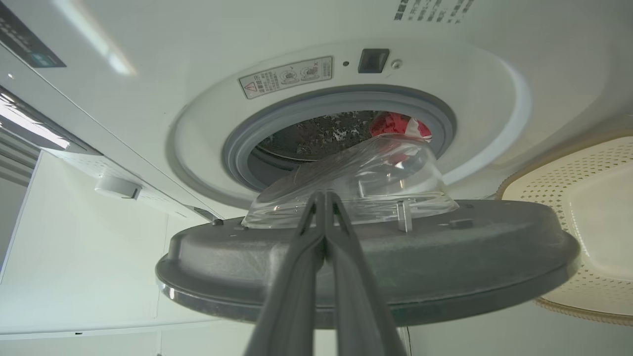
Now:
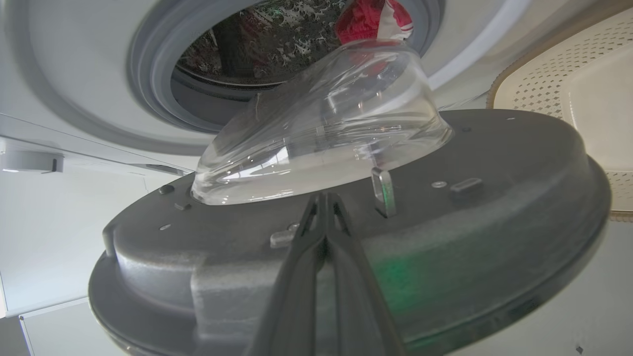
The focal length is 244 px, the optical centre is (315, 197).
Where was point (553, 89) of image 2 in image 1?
[555, 197]
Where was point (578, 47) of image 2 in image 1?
[568, 164]
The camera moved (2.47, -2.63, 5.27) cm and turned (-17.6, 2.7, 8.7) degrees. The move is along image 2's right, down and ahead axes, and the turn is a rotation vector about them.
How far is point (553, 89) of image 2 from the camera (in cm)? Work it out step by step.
In image 1: (555, 197)
Lens distortion: too large to triangulate
Estimated depth ≈ 32.2 cm
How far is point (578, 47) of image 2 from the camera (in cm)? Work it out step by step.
In image 1: (568, 164)
Lens distortion: too large to triangulate
Estimated depth ≈ 26.1 cm
